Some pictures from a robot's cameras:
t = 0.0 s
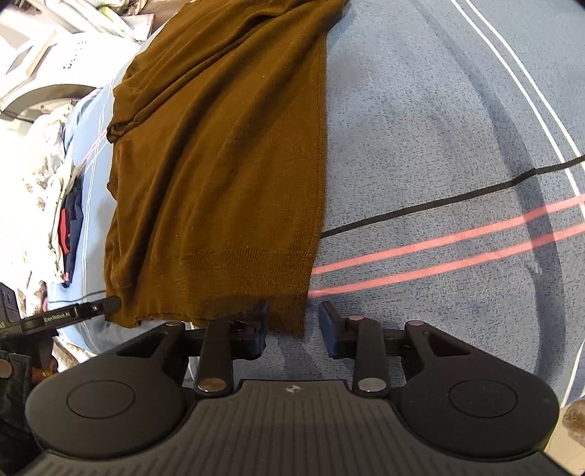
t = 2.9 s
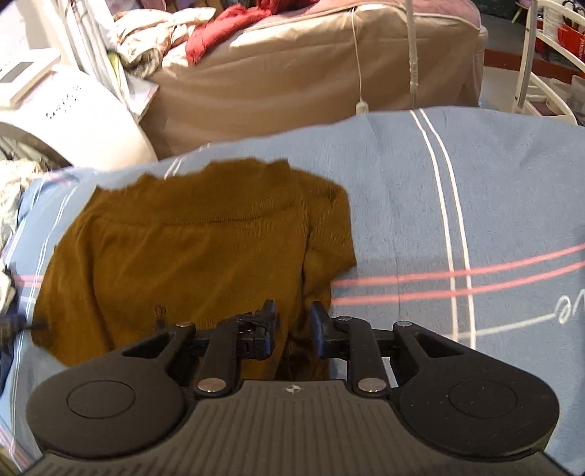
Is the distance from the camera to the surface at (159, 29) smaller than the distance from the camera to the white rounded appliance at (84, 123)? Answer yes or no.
no
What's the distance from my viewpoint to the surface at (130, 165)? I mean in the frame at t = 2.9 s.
Roughly 84.8cm from the viewpoint.
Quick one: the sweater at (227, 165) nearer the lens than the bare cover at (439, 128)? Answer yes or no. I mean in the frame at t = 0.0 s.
no
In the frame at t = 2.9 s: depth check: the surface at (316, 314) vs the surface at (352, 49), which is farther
The surface at (352, 49) is the more distant one.
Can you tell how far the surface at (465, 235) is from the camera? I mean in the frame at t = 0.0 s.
That's 11.6cm.
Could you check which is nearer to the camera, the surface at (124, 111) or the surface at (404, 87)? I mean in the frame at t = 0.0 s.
The surface at (404, 87), by the look of it.
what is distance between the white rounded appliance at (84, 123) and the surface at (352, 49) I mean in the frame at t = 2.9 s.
The distance is about 90.3cm.
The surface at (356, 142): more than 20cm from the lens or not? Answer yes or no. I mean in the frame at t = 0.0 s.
no
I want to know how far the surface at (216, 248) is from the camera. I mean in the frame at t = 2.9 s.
The surface at (216, 248) sits about 20.7cm away.
